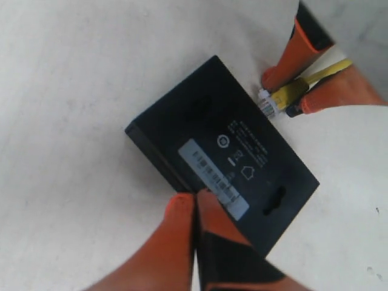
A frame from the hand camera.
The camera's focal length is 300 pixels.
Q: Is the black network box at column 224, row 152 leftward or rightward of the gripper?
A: Right.
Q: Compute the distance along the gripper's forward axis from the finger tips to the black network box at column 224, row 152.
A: 1.7cm.
